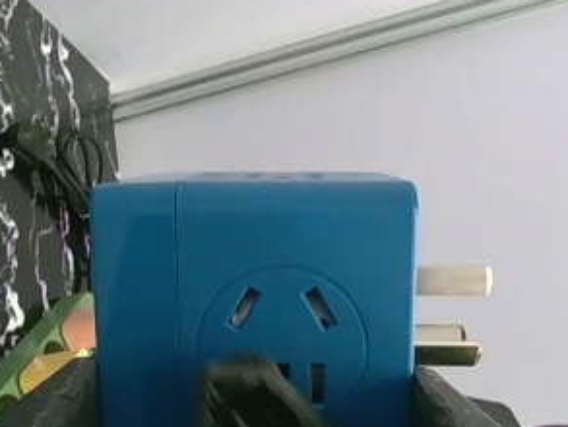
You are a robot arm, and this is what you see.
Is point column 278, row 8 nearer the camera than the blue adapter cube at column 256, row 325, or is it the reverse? the blue adapter cube at column 256, row 325
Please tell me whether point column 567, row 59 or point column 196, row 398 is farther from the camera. point column 567, row 59
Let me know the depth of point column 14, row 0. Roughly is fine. around 80 centimetres
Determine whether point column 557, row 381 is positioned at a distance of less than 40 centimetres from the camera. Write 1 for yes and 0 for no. 0
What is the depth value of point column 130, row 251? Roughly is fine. around 13 centimetres
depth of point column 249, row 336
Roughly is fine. around 13 centimetres
